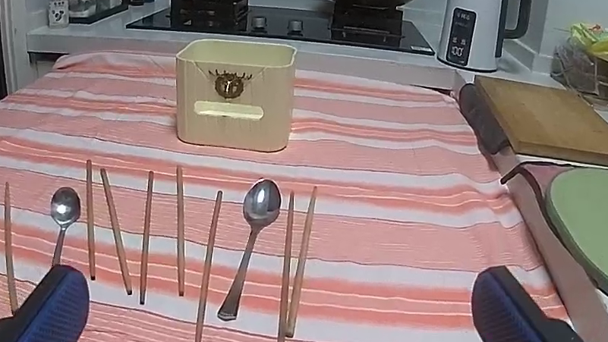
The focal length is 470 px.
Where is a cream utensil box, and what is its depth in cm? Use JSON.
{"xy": [233, 86], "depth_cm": 62.2}
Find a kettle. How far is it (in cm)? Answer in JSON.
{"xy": [474, 23], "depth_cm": 89.0}
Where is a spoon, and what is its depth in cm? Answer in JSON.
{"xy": [263, 202], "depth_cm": 50.5}
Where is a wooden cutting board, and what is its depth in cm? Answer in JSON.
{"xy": [553, 123], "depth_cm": 60.9}
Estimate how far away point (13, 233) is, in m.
0.433
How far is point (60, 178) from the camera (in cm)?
54.7
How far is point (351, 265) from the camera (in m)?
0.437
